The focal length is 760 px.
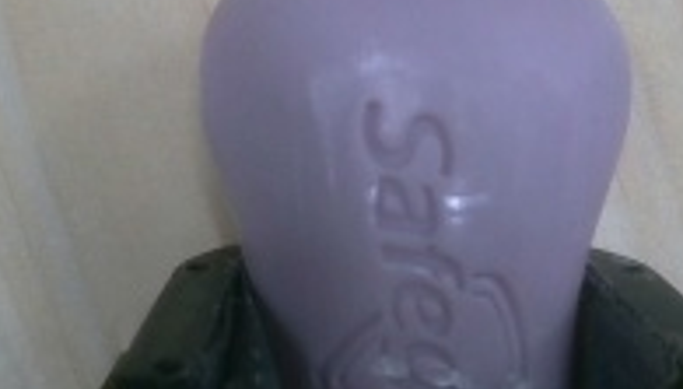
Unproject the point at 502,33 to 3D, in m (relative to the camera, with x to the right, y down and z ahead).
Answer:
(0.016, -0.016, 0.076)

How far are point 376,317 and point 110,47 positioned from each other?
2.21 inches

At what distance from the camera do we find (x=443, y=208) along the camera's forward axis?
7.5 centimetres

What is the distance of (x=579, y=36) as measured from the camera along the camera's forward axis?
0.079 m

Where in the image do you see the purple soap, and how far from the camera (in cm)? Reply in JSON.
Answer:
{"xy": [411, 268], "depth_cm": 7.6}

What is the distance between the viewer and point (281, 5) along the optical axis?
3.08 inches

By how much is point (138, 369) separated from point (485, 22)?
0.047 meters

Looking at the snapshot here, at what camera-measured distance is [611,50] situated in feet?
0.270

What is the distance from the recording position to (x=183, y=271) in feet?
0.302

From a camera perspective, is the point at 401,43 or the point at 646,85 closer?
the point at 401,43

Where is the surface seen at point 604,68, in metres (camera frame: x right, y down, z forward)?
(0.027, -0.013, 0.081)

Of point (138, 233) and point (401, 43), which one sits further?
point (138, 233)

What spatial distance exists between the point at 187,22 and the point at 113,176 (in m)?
0.024

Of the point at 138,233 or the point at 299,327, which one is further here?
the point at 138,233

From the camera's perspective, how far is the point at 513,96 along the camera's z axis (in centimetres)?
7.5

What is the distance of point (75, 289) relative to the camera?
110 mm

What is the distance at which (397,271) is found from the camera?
76mm

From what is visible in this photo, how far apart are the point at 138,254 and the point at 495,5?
62 mm
